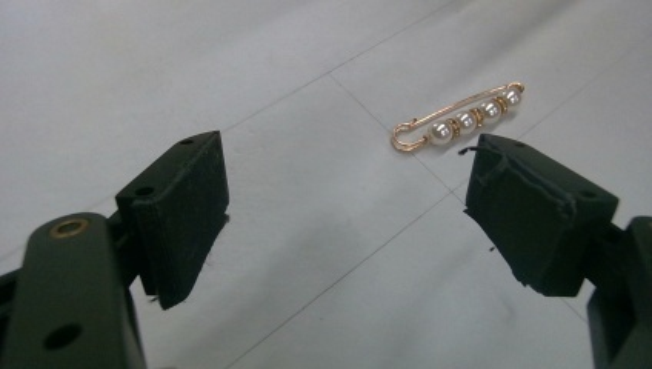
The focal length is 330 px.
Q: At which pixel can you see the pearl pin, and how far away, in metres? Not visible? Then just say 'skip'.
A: column 463, row 117, 0.156 meters
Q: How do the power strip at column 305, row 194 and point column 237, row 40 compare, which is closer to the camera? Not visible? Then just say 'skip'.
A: skip
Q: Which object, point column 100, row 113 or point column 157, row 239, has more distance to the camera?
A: point column 100, row 113
